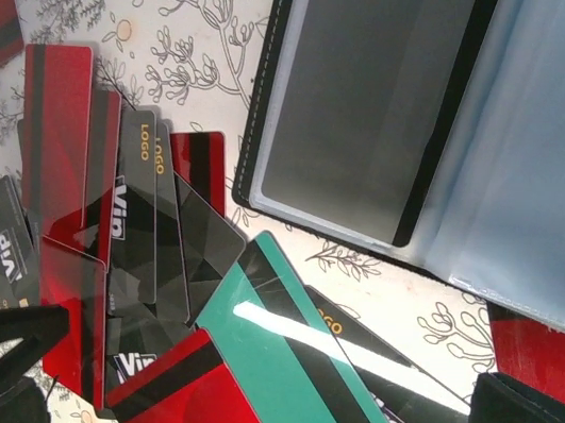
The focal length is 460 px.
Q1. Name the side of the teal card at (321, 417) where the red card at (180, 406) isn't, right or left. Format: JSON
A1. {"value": "right"}

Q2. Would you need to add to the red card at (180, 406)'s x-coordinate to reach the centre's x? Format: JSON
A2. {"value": "yes"}

